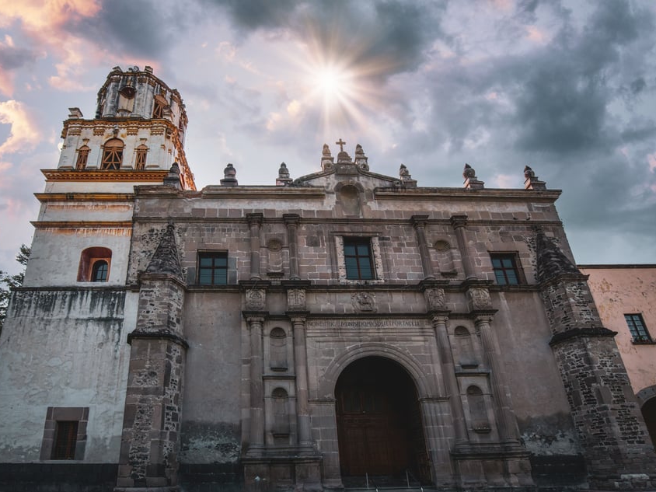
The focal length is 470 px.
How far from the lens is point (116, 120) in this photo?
2356 centimetres

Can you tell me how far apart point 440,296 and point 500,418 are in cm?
421

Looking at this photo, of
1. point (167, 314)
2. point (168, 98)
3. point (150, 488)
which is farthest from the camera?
point (168, 98)

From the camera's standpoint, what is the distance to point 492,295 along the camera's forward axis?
16.9 meters

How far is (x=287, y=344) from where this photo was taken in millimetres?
15026

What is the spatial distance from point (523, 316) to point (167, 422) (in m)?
12.3

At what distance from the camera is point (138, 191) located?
17.6 metres

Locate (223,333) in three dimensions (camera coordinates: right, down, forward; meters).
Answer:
(-3.42, 2.87, 15.12)

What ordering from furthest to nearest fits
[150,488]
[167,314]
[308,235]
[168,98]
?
[168,98] → [308,235] → [167,314] → [150,488]

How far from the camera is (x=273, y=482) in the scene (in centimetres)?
1299

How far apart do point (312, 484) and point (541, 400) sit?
26.2 ft

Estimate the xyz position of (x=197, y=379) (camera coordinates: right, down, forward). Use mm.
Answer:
(-4071, 4174, 14424)

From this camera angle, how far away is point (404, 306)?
16167mm

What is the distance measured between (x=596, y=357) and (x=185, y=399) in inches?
514

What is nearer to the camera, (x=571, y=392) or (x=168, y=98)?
(x=571, y=392)

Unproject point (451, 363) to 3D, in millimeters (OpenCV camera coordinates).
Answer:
(4013, 3806, 15194)

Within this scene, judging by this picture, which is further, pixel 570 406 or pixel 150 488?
pixel 570 406

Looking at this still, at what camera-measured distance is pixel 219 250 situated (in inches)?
661

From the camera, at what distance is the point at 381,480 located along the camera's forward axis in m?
15.1

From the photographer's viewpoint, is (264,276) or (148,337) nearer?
(148,337)

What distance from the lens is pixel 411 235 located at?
17.9 metres

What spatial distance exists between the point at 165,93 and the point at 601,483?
26.7 metres

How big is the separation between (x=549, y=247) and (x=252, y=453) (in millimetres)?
12903
